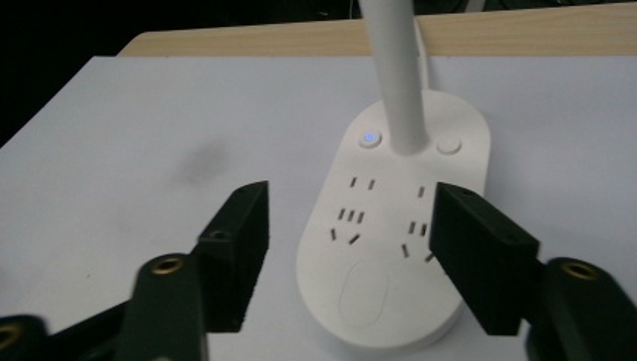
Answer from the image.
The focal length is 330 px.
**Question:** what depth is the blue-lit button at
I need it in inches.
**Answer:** 9.0 inches.

